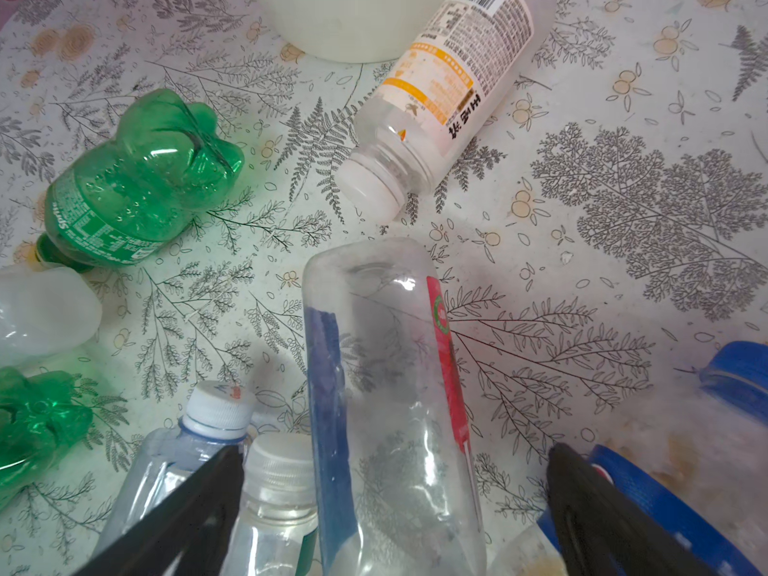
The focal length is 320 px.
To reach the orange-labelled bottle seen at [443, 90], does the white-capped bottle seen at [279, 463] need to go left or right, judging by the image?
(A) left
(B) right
B
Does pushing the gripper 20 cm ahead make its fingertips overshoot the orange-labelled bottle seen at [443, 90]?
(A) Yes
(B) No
A
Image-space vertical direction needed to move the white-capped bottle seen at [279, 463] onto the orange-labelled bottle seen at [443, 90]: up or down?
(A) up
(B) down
A
